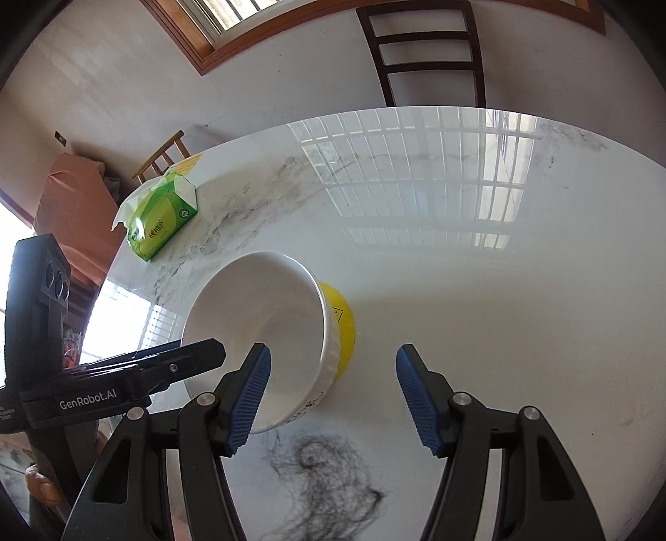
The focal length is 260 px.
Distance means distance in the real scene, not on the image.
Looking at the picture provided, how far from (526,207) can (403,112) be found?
21.0 cm

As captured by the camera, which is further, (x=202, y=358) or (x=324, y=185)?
(x=324, y=185)

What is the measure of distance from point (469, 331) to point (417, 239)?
83 mm

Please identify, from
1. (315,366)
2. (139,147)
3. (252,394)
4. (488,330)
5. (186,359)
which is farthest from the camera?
(139,147)

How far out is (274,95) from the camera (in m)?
0.798

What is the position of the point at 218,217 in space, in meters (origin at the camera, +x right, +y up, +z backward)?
(-0.155, 0.089, -0.318)

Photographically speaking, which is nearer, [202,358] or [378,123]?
[202,358]

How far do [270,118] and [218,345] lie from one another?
3.566 ft

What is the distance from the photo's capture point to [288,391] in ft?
0.572

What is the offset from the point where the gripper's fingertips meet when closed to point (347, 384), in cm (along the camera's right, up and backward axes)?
(1.0, -3.3, -3.7)

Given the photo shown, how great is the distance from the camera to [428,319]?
16.5 centimetres

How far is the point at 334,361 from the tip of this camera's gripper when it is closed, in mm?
6

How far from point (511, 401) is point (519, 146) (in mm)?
251

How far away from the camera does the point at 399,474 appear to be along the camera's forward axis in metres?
0.126

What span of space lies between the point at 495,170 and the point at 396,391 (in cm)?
21.7

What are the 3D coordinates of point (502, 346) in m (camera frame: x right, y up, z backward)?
(0.112, -0.041, -0.137)

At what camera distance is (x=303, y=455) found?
0.502ft

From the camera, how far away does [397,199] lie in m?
0.219

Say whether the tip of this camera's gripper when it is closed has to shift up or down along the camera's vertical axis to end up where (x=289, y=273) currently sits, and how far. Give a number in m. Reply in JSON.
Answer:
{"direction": "up", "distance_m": 0.043}

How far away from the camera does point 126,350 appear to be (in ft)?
0.952

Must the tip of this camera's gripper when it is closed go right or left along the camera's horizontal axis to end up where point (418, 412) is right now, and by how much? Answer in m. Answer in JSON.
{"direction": "right", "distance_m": 0.031}

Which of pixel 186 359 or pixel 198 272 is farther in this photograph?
pixel 198 272

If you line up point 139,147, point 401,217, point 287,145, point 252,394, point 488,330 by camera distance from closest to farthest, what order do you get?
point 252,394
point 488,330
point 401,217
point 287,145
point 139,147

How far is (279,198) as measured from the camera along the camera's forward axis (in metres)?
0.282

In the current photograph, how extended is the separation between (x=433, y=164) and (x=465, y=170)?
0.110ft

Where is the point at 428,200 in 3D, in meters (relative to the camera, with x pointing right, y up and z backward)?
(0.085, 0.073, -0.206)

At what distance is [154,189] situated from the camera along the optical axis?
311 mm
